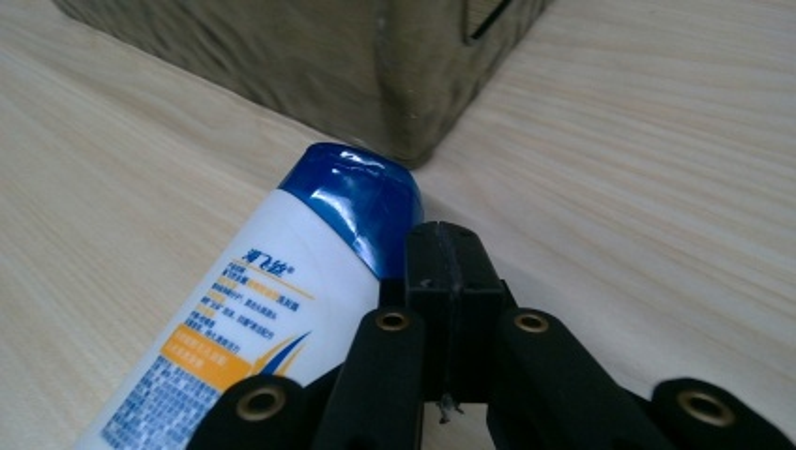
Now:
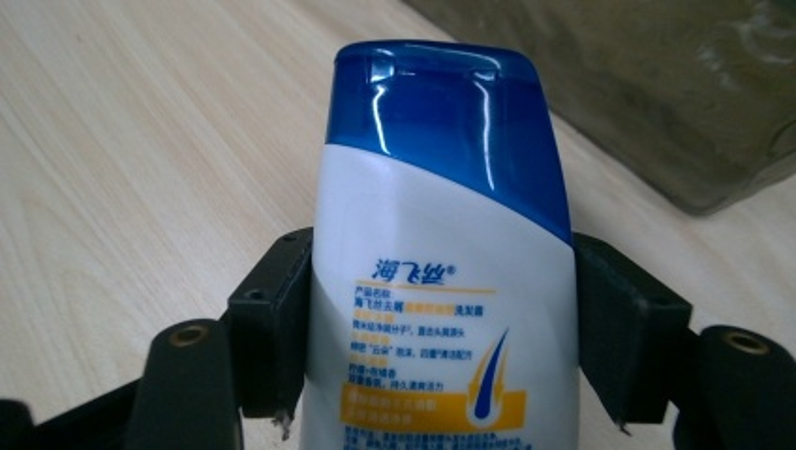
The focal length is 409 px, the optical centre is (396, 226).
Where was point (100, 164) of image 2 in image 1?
out of view
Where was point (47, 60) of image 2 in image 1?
out of view
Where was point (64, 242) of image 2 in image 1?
out of view
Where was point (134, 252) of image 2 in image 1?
out of view
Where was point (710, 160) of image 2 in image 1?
[366, 104]
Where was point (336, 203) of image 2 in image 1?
moved
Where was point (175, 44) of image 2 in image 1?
out of view
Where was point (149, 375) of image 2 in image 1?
on the gripper
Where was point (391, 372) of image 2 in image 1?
moved
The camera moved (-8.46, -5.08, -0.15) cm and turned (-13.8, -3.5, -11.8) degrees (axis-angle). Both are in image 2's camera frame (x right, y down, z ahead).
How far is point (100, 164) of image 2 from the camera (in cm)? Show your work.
Same point in image 1: out of view, so can't triangulate
Depth: about 17.2 cm
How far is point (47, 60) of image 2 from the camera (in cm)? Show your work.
Same point in image 1: out of view, so can't triangulate
Depth: about 19.3 cm
